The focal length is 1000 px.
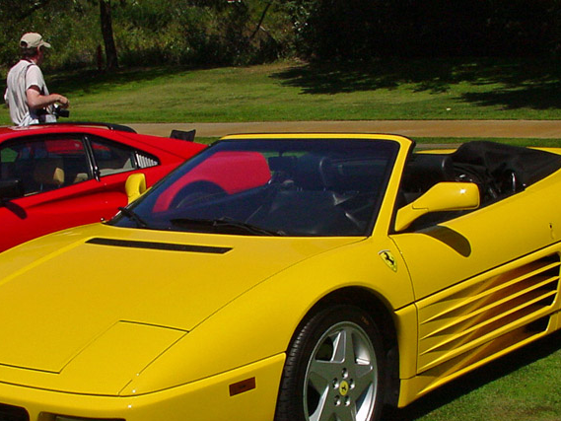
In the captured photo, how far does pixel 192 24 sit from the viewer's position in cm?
3798

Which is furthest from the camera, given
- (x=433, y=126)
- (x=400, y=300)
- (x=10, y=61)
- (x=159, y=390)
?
(x=10, y=61)

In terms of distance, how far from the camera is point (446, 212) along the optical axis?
4.82 meters

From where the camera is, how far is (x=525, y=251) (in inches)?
190

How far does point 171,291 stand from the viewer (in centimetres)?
382

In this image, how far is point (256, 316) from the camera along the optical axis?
359cm

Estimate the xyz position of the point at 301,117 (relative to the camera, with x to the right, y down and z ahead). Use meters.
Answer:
(0.41, -1.83, 20.01)

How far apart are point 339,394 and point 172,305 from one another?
76 cm

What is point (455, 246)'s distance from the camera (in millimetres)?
4485

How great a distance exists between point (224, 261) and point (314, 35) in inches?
1166

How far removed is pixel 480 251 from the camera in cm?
459

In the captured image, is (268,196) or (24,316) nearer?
(24,316)

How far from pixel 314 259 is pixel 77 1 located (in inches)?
1165

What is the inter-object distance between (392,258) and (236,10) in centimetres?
3556

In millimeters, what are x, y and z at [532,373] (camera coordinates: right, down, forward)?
(1268, 818, 5031)

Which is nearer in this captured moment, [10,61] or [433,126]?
[433,126]

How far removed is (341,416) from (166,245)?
1.09 meters

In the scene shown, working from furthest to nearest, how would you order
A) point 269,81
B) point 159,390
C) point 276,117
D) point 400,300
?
1. point 269,81
2. point 276,117
3. point 400,300
4. point 159,390

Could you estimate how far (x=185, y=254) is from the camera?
4.20 metres

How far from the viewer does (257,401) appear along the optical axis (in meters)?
3.53

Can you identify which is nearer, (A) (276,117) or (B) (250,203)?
(B) (250,203)

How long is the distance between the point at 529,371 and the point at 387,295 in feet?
4.52

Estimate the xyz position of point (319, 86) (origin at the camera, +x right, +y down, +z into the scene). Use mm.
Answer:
(1085, -3423, 27925)
